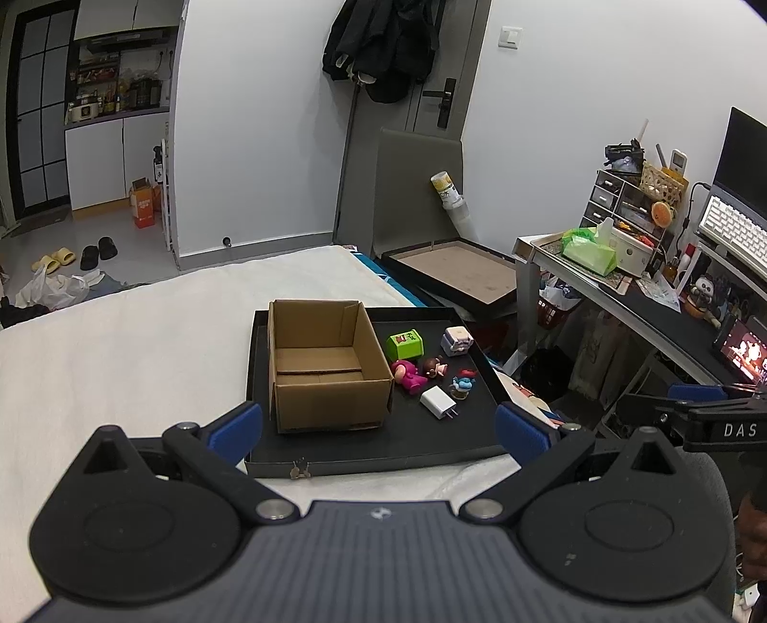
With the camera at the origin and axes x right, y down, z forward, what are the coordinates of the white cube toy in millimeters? 149, 36, 658
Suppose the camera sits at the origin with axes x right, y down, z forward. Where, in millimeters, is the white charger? 95, 129, 549
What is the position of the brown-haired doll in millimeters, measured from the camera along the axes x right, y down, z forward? 98, 79, 613
